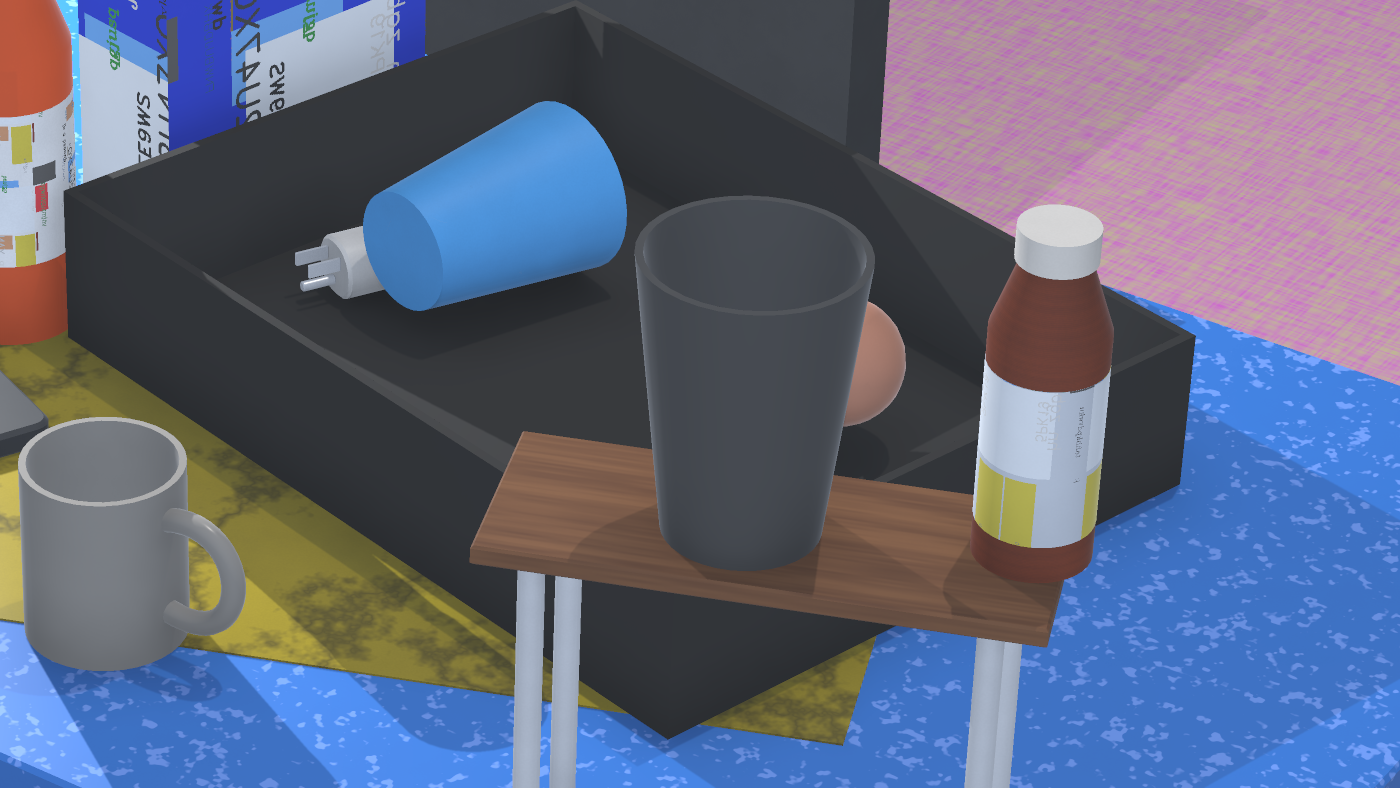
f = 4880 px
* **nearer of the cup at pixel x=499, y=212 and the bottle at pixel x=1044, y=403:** The bottle
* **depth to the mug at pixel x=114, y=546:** 193 centimeters
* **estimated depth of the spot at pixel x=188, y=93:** 219 centimeters
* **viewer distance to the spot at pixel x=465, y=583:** 201 centimeters
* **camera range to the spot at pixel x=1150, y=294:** 385 centimeters
